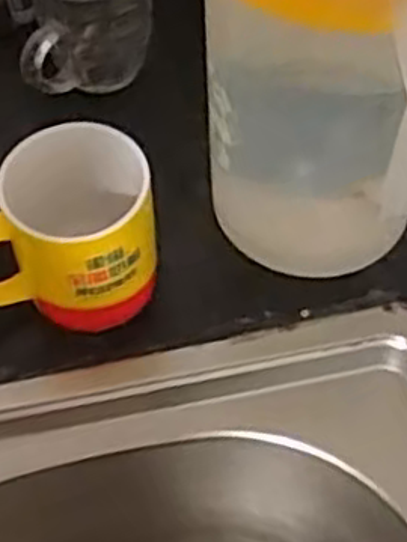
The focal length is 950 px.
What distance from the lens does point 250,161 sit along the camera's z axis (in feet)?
1.883

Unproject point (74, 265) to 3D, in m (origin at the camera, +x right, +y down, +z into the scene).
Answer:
(-0.066, -0.003, 0.482)

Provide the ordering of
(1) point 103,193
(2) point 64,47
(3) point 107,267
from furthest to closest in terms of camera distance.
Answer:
(2) point 64,47, (1) point 103,193, (3) point 107,267

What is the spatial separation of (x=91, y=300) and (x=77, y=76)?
0.620 feet

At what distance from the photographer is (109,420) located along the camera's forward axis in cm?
52.7

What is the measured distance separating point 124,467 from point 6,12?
0.330 metres

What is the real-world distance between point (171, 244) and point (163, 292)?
0.039 meters

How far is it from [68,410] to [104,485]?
0.402 feet

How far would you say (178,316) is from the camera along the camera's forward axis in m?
0.548

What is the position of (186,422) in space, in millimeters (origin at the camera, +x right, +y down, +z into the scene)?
(-10, 82, 531)

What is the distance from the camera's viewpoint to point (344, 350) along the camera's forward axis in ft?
1.774

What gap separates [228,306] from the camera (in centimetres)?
55.0

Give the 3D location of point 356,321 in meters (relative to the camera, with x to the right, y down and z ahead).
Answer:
(0.085, 0.028, 0.544)

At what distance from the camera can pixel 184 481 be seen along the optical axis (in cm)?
63.1

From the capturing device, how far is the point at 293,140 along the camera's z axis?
56.5 centimetres

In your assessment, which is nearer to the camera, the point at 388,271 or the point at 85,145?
the point at 85,145

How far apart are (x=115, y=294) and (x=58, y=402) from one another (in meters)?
0.067

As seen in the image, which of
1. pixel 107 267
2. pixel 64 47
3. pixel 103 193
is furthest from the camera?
pixel 64 47

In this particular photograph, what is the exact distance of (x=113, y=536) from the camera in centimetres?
63.1

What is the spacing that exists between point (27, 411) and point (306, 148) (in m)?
0.223

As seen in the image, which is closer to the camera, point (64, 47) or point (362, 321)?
point (362, 321)

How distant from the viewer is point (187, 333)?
1.776 ft
